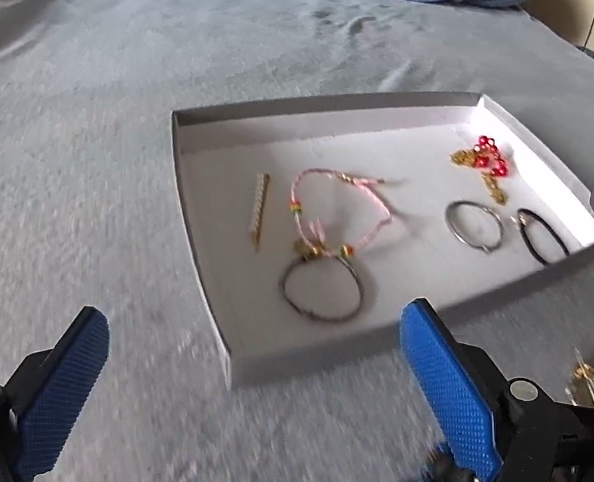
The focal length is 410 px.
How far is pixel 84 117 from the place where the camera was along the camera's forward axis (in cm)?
31.0

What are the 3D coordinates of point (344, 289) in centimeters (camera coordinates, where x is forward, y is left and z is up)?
(22.4, -2.6, -2.7)

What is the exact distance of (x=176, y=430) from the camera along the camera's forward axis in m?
0.161

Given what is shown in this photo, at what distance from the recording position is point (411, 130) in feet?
1.132

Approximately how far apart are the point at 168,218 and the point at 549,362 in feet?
0.825

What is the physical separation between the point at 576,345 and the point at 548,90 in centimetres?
45.9

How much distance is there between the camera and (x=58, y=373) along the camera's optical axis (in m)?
0.077

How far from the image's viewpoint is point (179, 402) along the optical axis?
17.1cm

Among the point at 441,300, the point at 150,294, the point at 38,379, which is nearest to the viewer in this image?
the point at 38,379

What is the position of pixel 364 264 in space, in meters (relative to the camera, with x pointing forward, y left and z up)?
(0.239, -0.040, -0.014)

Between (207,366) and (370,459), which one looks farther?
(207,366)

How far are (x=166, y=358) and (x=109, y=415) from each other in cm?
4.0

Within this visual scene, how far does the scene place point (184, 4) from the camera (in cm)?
55.4

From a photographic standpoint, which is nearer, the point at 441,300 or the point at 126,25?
the point at 441,300

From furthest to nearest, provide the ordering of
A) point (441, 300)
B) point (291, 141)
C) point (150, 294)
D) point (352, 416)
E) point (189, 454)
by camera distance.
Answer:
1. point (291, 141)
2. point (441, 300)
3. point (150, 294)
4. point (352, 416)
5. point (189, 454)

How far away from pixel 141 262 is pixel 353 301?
119 mm

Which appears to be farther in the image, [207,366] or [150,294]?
[150,294]

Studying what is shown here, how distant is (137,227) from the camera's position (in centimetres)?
23.6

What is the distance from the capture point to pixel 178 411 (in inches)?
6.60

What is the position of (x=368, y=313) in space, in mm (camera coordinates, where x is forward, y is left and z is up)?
(215, -38, -39)

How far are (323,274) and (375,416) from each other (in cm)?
8.5

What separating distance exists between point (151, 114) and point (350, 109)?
0.555ft

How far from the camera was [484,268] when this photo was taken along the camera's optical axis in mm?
247
